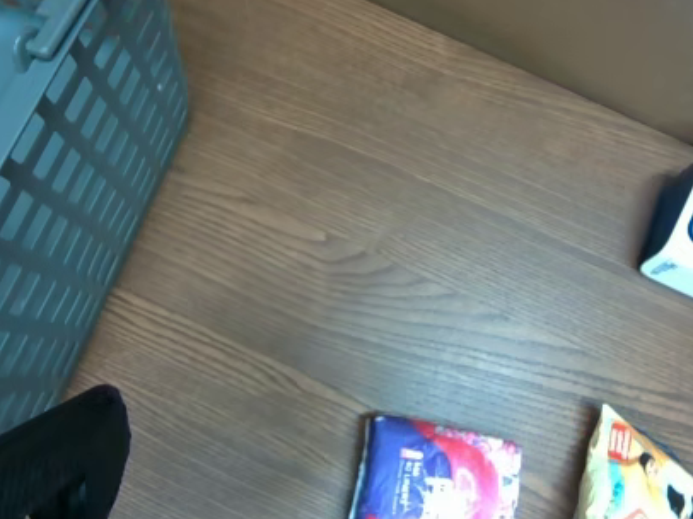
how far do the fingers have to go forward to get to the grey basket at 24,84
Estimated 183 mm.
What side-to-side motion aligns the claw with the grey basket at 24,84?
Something like 176 mm to the left.
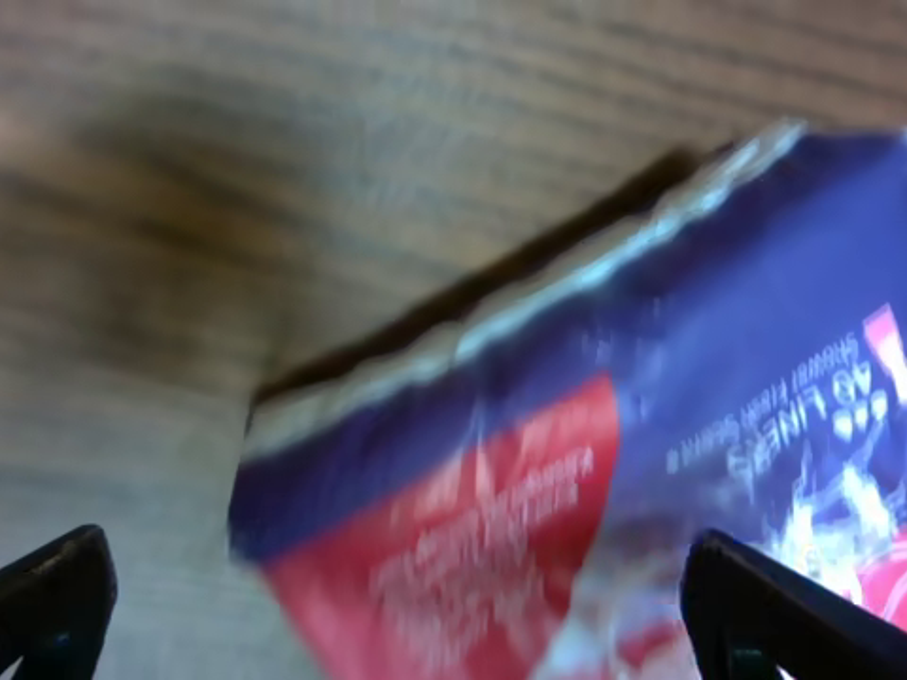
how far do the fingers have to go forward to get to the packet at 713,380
Estimated 20 mm.
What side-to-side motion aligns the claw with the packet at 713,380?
Something like 54 mm to the right.
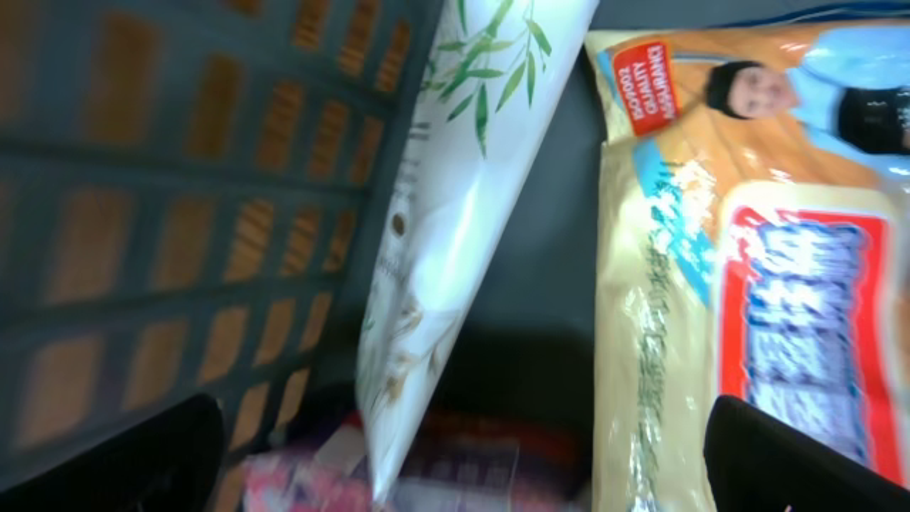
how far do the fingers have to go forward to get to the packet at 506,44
Estimated 75 mm.
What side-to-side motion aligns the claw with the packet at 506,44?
Something like 15 mm to the right.
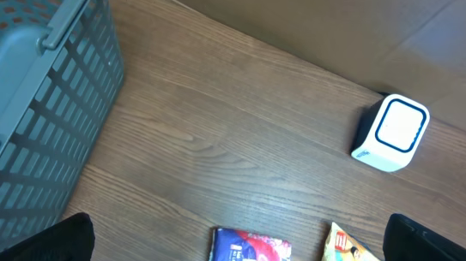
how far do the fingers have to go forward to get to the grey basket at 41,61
Estimated 184 mm.
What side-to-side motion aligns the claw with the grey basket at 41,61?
Something like 176 mm to the left.
